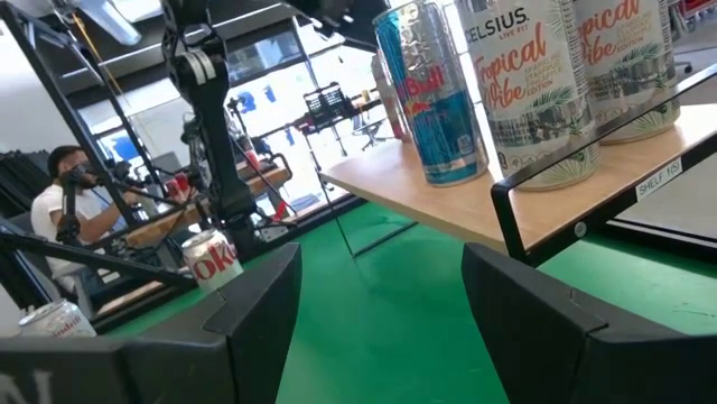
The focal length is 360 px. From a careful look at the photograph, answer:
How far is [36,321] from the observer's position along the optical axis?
1.499 ft

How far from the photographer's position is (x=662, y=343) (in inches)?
1.80

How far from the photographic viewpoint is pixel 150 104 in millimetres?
3165

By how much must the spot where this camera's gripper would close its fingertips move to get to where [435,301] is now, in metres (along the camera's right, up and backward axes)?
(0.079, -0.093, -0.303)

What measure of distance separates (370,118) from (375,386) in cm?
318.3

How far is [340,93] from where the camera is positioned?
10.714 ft

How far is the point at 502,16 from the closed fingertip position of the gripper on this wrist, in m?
0.156

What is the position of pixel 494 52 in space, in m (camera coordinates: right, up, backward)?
(0.076, 0.083, -0.200)

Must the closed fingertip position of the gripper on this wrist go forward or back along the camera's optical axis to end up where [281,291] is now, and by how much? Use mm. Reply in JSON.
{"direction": "back", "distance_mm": 25}

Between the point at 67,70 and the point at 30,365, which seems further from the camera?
the point at 67,70

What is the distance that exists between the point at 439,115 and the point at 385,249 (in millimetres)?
349

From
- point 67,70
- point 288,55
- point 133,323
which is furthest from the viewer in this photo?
point 288,55

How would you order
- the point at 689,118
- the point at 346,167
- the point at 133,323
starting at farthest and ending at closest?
1. the point at 133,323
2. the point at 346,167
3. the point at 689,118

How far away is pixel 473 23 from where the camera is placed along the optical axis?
0.201 m

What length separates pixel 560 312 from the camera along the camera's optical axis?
6.5 cm

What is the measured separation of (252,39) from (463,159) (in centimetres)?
345.7

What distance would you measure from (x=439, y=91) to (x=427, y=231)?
0.354 m

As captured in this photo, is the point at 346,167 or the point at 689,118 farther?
the point at 346,167

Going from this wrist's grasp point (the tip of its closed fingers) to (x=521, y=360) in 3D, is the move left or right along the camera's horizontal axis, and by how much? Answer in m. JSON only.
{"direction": "right", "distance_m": 0.025}

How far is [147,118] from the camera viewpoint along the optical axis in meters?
2.993

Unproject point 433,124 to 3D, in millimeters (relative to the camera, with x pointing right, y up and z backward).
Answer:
(57, 58, -270)

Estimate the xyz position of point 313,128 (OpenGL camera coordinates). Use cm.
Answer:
(-38.0, 65.7, -323.0)

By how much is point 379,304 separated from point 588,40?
0.338 metres

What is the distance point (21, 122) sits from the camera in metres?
1.930

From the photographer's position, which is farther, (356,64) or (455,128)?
(356,64)

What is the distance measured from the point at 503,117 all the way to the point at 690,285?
242 mm

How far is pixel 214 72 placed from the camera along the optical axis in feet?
1.815
